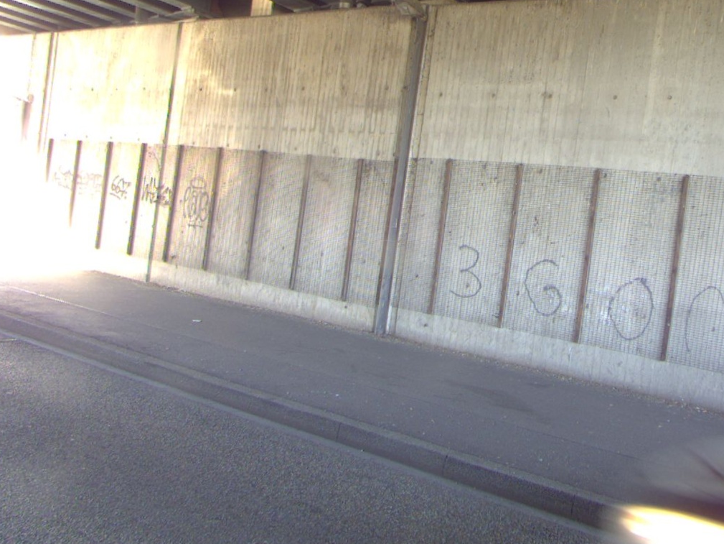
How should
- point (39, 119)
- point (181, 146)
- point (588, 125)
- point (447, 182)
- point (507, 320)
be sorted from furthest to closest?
1. point (39, 119)
2. point (181, 146)
3. point (447, 182)
4. point (507, 320)
5. point (588, 125)

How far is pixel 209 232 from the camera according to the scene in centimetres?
1246

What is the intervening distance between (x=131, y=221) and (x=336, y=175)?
4947mm

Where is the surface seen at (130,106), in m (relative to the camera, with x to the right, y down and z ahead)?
(-4.29, -3.01, 14.22)

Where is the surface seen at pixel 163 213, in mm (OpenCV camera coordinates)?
(-3486, -1015, 13457)

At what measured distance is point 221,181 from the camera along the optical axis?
1240 cm

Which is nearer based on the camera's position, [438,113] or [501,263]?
[501,263]

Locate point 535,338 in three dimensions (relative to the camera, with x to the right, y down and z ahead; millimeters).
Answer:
(2133, 791, 8489)

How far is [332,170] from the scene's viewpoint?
35.3 ft

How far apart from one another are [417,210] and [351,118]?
185 cm

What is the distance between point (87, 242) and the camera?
1486 centimetres

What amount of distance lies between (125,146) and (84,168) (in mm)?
1319

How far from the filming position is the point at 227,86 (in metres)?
12.4

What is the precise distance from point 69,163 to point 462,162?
943cm

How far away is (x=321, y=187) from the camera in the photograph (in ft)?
35.8

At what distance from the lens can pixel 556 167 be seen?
841 centimetres

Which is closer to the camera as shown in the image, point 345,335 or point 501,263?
point 501,263

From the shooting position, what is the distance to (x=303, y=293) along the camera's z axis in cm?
1106

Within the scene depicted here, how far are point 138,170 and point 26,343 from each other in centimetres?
614

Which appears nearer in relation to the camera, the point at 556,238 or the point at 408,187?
the point at 556,238

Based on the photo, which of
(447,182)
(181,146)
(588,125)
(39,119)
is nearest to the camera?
(588,125)

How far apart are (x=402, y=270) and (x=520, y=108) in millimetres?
2687

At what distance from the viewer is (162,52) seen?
13.6 meters
